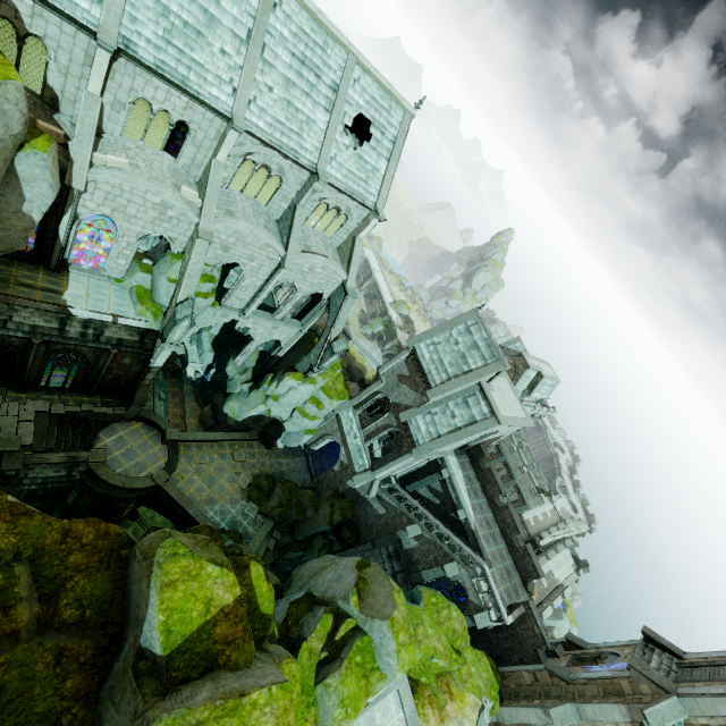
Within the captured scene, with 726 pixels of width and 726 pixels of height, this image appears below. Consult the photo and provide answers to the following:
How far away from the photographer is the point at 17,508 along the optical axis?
32.4 feet

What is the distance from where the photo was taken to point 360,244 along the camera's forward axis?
29.3 metres

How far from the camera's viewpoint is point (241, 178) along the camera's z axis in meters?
47.8

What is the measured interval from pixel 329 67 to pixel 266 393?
78.9 ft

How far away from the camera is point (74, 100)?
17500 mm

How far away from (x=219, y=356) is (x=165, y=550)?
1363 inches

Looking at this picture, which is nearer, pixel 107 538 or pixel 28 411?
pixel 107 538

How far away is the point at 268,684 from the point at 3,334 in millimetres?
21582

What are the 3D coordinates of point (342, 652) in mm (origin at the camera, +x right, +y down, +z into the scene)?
(-866, 11964, 14984)

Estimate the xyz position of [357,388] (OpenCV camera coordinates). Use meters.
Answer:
(-0.54, 2.68, 38.12)

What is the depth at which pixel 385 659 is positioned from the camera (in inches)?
601

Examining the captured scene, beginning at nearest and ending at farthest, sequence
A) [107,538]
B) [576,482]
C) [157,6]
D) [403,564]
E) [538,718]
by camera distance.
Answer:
[107,538], [157,6], [538,718], [403,564], [576,482]

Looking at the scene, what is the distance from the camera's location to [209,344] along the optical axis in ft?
140

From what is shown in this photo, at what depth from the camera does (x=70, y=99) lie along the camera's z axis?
17422mm

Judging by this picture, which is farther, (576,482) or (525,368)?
(576,482)

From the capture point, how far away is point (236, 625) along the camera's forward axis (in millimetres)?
9836

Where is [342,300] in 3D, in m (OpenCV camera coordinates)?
(-1.69, -5.08, 29.30)

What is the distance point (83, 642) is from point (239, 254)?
20.8 meters

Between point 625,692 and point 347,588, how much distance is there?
1619 cm

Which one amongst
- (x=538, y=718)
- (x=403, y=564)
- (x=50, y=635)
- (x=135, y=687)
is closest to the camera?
(x=135, y=687)

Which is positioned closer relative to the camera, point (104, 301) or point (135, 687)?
point (135, 687)

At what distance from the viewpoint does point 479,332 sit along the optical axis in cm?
2828

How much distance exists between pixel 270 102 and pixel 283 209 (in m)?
6.46
